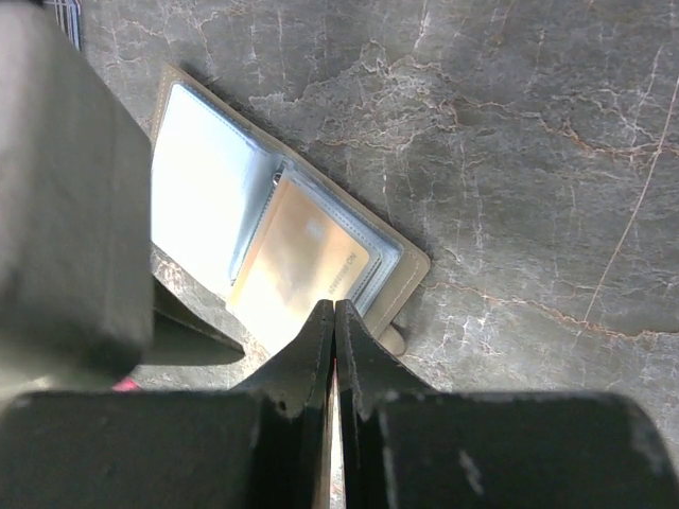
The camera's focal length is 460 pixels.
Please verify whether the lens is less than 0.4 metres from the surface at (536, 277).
Yes
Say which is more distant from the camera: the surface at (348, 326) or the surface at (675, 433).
The surface at (675, 433)
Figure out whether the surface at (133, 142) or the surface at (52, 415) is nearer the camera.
The surface at (52, 415)
